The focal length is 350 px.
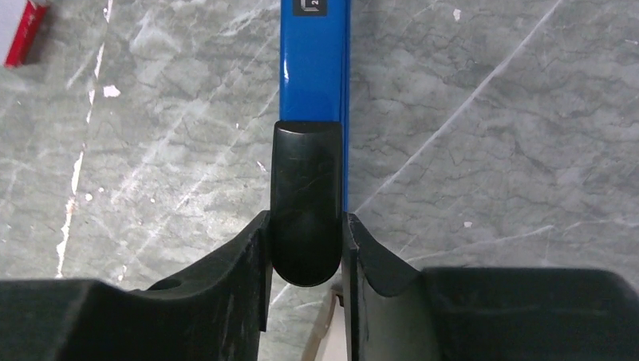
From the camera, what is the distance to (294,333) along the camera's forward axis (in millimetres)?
209

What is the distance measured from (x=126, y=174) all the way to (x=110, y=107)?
0.117 ft

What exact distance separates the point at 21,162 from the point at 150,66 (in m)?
0.09

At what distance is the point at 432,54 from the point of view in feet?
0.56

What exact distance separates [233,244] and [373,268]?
4.5cm

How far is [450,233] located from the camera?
191 mm

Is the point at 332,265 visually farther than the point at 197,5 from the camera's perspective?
No

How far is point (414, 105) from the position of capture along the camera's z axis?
176 mm

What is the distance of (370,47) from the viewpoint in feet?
0.56

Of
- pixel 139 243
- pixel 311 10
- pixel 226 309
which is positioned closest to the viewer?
pixel 226 309

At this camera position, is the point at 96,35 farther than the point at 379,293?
Yes

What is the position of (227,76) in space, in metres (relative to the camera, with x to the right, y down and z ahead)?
(-0.047, -0.053, 0.176)

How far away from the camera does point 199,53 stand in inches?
6.82

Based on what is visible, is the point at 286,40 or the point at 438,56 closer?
the point at 286,40

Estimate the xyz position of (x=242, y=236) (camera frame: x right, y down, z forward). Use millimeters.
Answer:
(-25, 18, 113)

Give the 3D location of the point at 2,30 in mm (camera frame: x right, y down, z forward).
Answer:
(-145, -69, 159)

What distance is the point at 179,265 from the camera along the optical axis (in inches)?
7.89

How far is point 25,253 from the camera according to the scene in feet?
0.66

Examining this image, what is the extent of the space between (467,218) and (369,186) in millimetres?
57

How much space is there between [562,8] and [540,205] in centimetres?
9.9

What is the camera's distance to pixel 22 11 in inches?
6.21

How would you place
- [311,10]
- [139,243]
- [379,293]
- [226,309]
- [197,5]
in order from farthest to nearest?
1. [139,243]
2. [197,5]
3. [311,10]
4. [226,309]
5. [379,293]
